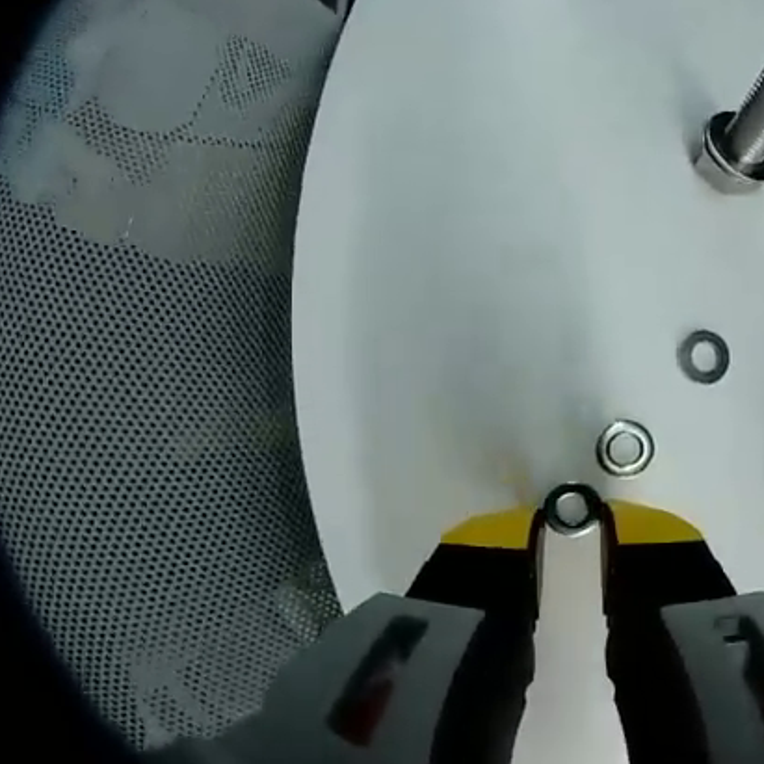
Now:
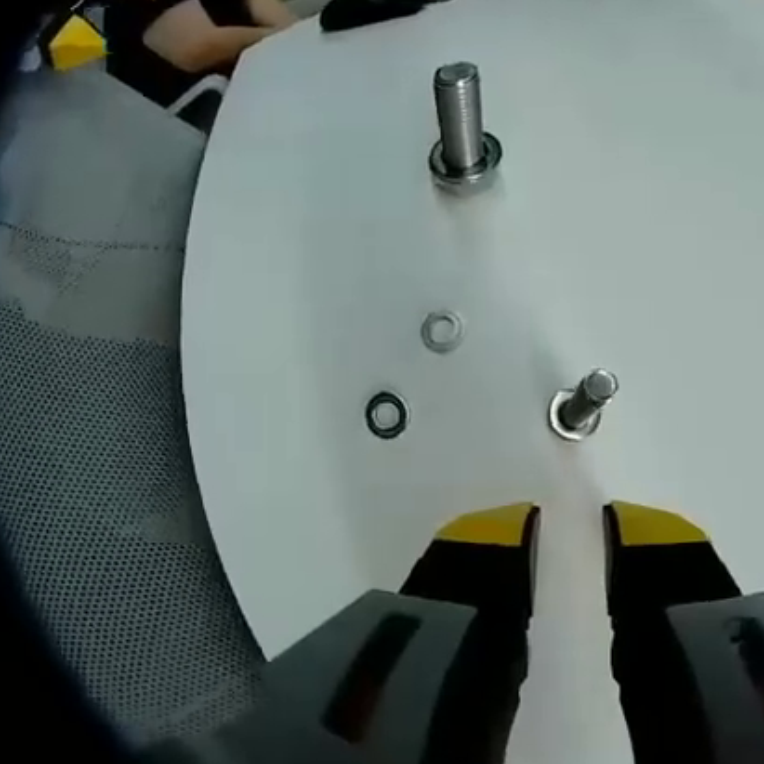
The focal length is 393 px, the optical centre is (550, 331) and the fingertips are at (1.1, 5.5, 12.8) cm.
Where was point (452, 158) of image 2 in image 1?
[736, 147]
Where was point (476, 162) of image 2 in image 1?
[759, 162]
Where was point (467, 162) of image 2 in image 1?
[746, 157]
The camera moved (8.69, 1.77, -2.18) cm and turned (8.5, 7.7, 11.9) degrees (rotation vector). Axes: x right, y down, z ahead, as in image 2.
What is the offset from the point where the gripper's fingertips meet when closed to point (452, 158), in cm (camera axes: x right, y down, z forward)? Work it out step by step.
Match in image 1: (736, 147)
Lens distortion: too large to triangulate
Depth by eye ~ 17.0 cm
Right of the camera ~ -4.6 cm
Down from the camera ~ -8.2 cm
From the fingertips = (right, down, depth) - fingertips = (-4.6, -8.2, 17.0) - (1.1, 5.5, 12.8) = (-5.7, -13.7, 4.2) cm
Is that point where the fingertips would close? no
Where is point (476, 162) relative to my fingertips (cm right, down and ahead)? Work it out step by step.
Match in image 1: (759, 162)
Lens distortion: too large to triangulate
Depth by eye ~ 17.5 cm
Right of the camera ~ -3.5 cm
Down from the camera ~ -8.2 cm
From the fingertips = (right, down, depth) - fingertips = (-3.5, -8.2, 17.5) - (1.1, 5.5, 12.8) = (-4.6, -13.7, 4.7) cm
Is that point where the fingertips would close? no
